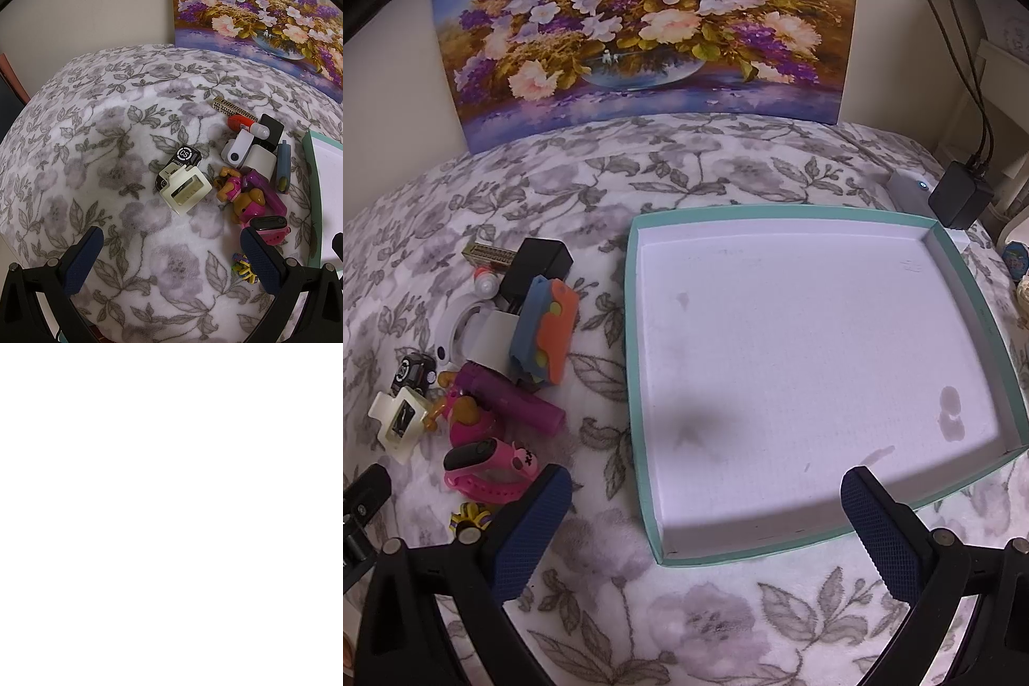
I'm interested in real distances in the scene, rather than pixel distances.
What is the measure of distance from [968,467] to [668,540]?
22.5 centimetres

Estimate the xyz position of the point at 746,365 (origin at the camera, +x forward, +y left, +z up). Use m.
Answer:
(0.206, -0.039, -0.014)

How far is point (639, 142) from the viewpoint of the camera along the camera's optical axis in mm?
347

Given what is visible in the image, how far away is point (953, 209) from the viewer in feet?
0.71

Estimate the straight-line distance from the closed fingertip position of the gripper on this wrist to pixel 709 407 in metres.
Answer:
0.07

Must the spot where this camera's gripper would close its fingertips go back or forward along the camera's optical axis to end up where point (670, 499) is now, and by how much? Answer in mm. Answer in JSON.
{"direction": "forward", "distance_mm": 46}

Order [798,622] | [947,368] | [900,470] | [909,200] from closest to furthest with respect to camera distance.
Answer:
[798,622]
[900,470]
[947,368]
[909,200]

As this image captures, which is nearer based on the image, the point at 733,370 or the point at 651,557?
the point at 651,557

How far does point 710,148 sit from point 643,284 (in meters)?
0.21

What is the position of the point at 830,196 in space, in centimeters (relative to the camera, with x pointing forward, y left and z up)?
(28.9, -14.7, 15.6)

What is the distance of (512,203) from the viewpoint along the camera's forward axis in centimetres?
30.9

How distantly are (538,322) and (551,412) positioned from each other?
58 millimetres

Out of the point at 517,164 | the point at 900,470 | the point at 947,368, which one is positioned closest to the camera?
the point at 900,470

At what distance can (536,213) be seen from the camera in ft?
0.96

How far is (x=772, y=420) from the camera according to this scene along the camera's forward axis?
189 millimetres

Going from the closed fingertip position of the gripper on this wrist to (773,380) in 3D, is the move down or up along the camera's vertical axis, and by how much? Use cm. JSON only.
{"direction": "up", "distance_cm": 2.5}

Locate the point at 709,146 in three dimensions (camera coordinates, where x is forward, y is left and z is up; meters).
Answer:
(0.330, -0.024, 0.233)

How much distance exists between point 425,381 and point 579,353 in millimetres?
148

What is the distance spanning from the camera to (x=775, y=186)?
29.5 cm

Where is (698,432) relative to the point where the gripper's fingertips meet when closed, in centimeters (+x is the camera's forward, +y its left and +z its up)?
(6.3, 0.1, -0.6)

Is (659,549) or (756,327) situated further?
(756,327)

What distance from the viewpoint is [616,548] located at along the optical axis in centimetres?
16.0

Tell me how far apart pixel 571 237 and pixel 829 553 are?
1.041 ft

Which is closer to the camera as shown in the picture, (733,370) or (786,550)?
(786,550)

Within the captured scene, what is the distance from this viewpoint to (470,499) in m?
0.17

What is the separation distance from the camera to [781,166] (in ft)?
1.03

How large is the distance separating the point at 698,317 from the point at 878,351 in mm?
134
